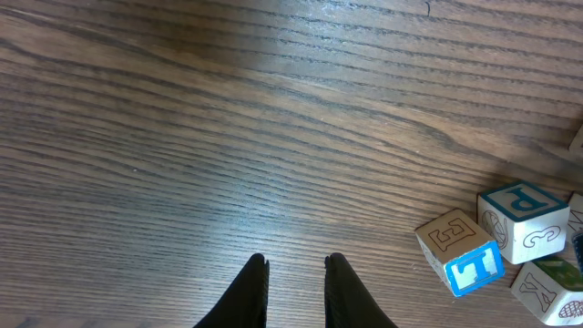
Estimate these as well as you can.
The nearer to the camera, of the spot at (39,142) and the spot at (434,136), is the spot at (39,142).
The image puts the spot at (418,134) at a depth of 153 mm.
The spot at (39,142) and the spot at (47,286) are 86 mm apart.
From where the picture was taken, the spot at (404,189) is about 166 mm away.
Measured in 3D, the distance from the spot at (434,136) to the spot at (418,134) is 10 mm.
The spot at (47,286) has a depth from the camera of 161 mm.
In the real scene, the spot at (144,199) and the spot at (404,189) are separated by 138 mm, point to point.
